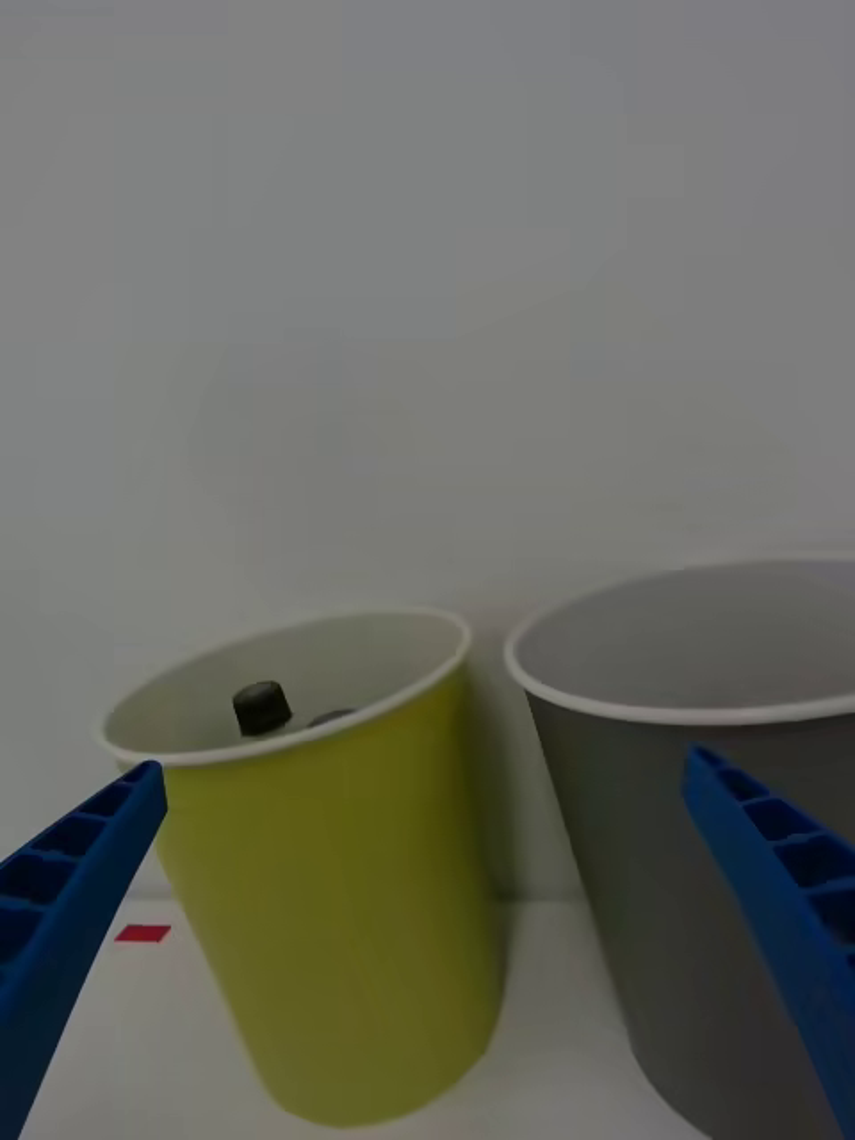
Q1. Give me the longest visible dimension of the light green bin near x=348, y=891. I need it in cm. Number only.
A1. 27.9

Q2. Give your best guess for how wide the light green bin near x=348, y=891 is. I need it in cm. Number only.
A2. 15.8

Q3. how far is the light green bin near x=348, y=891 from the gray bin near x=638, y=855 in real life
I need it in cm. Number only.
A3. 13.3

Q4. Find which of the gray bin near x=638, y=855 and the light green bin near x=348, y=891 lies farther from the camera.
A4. light green bin

